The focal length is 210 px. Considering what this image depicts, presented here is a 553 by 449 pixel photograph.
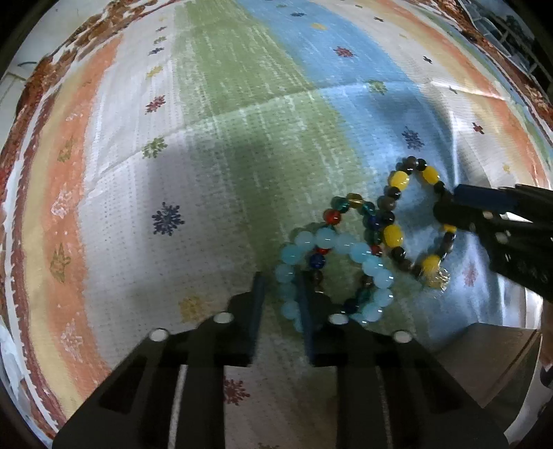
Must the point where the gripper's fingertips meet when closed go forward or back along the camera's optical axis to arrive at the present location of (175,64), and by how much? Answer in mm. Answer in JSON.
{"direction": "forward", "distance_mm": 24}

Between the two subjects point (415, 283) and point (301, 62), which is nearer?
point (415, 283)

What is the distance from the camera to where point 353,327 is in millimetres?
73

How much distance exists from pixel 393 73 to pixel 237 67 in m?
0.157

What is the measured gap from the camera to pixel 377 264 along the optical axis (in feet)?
0.365

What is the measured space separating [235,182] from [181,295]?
0.254ft

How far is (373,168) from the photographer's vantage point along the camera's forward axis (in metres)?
0.132

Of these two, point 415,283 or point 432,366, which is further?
point 415,283

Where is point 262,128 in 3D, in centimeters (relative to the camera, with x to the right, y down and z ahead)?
(-1.2, -7.0, 13.6)

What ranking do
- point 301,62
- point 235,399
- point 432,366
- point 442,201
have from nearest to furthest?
point 432,366 → point 235,399 → point 442,201 → point 301,62

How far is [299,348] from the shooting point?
110 millimetres

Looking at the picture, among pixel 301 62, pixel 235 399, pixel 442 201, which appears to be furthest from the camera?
pixel 301 62

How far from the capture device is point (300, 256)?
0.392 feet

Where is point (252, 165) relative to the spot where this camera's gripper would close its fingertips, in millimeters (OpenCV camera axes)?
(-18, -75, 0)

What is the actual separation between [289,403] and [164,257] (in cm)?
12.2

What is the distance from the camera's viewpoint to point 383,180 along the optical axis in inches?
5.14

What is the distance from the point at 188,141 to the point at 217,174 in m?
0.038

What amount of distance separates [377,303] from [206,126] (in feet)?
0.545

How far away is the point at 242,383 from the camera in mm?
103

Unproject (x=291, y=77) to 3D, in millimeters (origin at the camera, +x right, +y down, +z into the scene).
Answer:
(10, -128, 147)

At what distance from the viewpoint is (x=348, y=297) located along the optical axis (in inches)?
4.62

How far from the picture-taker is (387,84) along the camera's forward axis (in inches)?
5.83

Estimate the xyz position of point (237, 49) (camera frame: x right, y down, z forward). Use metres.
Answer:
(-0.044, -0.184, 0.157)

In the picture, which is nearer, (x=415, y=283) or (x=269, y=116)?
(x=415, y=283)

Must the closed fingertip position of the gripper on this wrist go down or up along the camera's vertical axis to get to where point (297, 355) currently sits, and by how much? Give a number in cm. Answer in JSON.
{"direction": "down", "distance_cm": 4.0}

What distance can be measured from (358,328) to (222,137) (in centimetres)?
13.9

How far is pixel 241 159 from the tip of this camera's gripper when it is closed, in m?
0.083
